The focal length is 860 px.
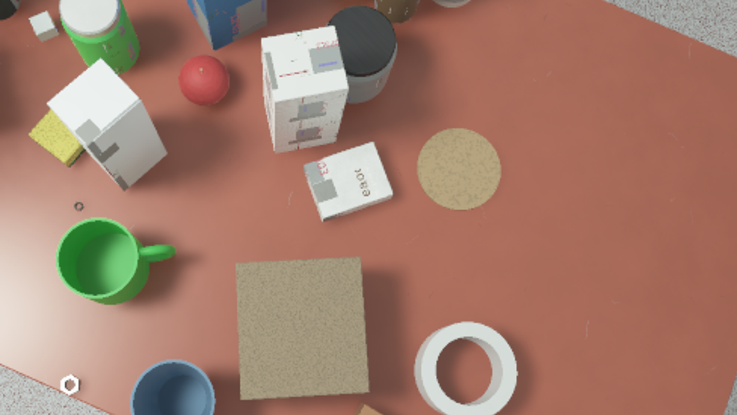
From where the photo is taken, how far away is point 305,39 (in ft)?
2.82

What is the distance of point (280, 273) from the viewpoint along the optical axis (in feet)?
3.02

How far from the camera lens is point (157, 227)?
39.73 inches

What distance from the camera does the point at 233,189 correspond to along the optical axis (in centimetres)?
102.7

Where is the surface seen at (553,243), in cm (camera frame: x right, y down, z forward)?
(22.4, 4.4, 105.6)

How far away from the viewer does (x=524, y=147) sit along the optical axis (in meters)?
1.08

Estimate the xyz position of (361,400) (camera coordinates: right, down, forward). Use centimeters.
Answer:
(-0.8, 22.3, 99.6)

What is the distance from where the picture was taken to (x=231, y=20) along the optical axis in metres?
1.00

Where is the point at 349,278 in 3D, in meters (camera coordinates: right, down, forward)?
(-0.021, 0.076, 0.928)

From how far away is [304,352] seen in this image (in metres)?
0.91

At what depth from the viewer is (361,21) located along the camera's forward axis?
0.97 meters

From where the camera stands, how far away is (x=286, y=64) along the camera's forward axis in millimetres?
852
